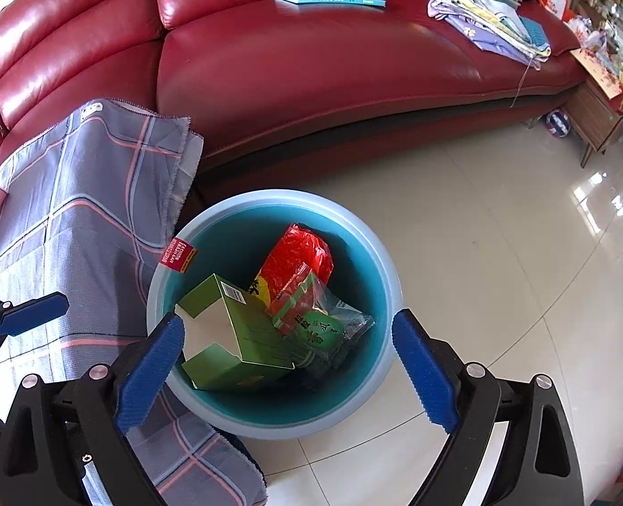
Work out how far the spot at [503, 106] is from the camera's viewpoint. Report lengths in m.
about 0.613m

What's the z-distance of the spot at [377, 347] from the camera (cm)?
about 23.3cm

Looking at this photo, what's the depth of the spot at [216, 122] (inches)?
about 14.9in

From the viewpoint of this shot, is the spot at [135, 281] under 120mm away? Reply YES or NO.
NO

